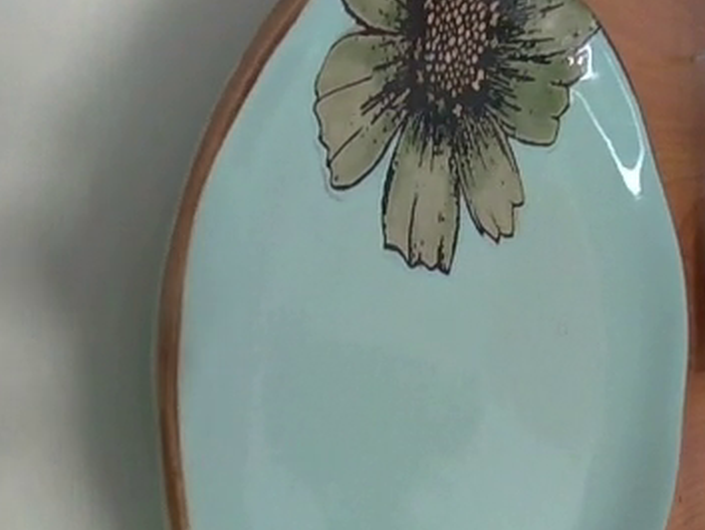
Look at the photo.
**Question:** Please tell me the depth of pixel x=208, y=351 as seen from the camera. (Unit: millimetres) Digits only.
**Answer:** 126

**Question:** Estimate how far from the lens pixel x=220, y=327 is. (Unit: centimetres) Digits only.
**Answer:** 13.0

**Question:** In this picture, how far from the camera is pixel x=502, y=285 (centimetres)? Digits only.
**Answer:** 20.3

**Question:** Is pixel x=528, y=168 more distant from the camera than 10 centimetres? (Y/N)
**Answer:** Y

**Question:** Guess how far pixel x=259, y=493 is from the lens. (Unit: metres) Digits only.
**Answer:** 0.135

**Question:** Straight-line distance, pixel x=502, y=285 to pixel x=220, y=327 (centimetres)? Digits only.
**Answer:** 9.6

